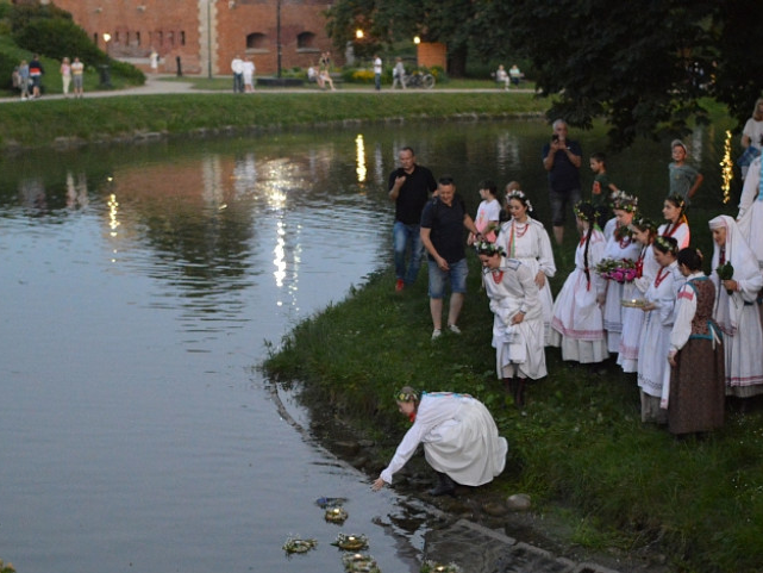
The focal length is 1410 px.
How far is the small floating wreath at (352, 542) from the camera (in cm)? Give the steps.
Edges: (332, 542), (368, 544)
Actual size ≈ 30.7 cm
Apparent size = √((368 - 332)² + (544 - 542)²) = 36 px
Depth = focal length · actual size / apparent size = 1410 · 30.7 / 36 = 1202.4 cm
